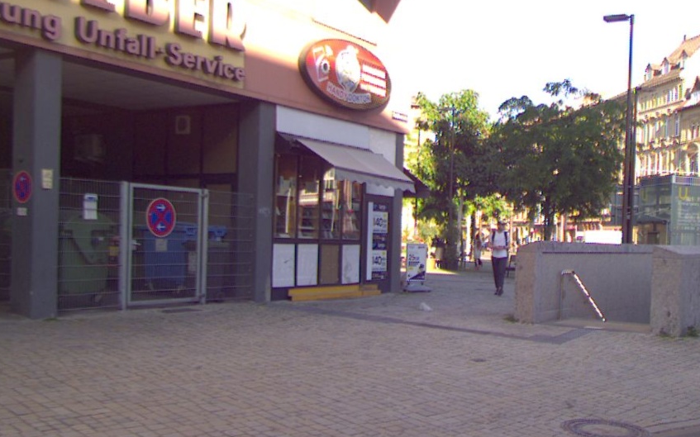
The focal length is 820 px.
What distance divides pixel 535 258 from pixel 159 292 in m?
6.59

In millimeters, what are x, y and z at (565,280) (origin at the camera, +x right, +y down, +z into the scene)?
(3959, 1085, 14693)

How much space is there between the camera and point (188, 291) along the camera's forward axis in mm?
14536

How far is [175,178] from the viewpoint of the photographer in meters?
16.4

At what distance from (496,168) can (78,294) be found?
1006 inches

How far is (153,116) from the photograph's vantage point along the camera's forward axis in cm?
1681

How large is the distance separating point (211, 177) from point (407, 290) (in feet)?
16.7

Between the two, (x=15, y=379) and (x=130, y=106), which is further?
(x=130, y=106)

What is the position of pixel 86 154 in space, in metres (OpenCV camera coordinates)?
(-5.57, -1.30, 18.10)

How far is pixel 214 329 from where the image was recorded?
10.8m

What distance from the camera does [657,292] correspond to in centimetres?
1248

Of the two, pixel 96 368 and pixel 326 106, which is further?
pixel 326 106

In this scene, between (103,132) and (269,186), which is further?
(103,132)

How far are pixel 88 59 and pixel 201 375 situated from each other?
21.6 feet

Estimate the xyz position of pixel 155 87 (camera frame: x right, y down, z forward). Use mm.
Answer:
(-3438, -2237, 15141)

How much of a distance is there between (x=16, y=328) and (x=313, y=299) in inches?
235

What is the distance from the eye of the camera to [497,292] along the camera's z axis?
1884 cm

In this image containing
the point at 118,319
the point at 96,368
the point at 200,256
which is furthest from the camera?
the point at 200,256

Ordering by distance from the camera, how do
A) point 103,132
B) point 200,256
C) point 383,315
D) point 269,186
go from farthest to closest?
point 103,132 → point 269,186 → point 200,256 → point 383,315

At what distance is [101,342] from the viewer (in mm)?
9433

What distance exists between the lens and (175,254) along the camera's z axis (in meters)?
14.9

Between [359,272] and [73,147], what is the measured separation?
6817mm

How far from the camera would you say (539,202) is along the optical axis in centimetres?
2950
